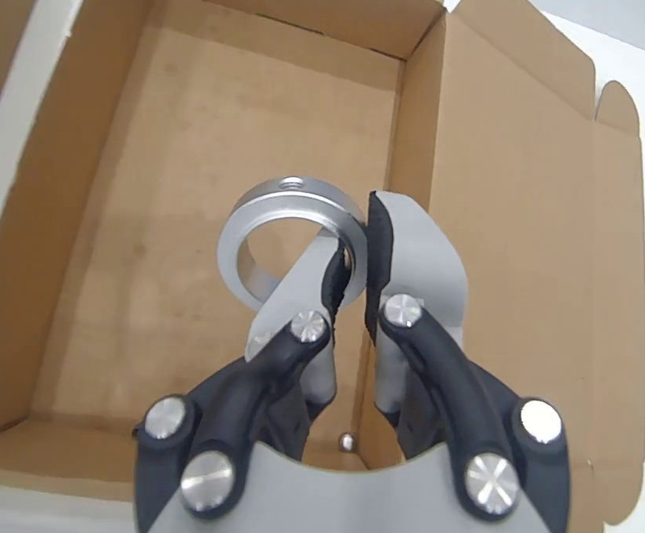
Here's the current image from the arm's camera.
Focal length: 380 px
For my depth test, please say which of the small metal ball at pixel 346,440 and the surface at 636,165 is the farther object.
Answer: surface at 636,165
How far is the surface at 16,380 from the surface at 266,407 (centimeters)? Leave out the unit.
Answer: 21.2
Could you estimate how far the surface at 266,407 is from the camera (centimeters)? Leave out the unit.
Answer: 7.7
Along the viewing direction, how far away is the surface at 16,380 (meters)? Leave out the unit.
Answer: 0.216
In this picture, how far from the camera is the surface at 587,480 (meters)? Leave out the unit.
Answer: 0.278
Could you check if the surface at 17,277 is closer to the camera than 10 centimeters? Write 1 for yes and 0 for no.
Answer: 0
